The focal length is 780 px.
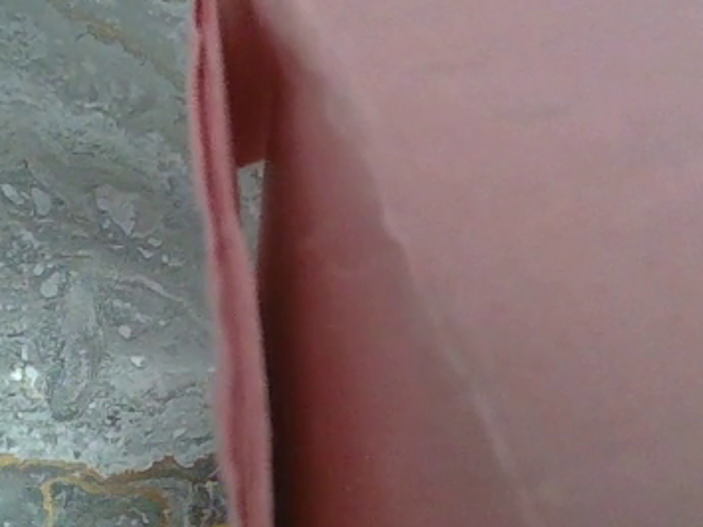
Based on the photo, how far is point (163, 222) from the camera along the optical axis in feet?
0.539

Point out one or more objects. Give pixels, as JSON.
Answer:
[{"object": "pink card", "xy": [553, 242]}]

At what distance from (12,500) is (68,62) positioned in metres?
0.089

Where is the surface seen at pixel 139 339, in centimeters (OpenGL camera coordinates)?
(-4.5, -1.6, -16.3)

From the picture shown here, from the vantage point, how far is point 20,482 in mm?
150

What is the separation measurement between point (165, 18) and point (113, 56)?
0.014 metres

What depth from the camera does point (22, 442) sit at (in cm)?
15.0

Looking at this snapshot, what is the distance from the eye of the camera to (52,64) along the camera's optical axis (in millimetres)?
151

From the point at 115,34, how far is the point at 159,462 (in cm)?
9.2

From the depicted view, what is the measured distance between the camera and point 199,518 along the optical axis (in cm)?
17.1

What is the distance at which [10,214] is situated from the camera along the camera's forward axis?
0.484 feet

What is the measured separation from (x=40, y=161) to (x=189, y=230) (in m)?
0.034

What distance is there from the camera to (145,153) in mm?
162

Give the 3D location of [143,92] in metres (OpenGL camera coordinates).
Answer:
(-0.044, 0.036, -0.161)

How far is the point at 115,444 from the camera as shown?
0.161m
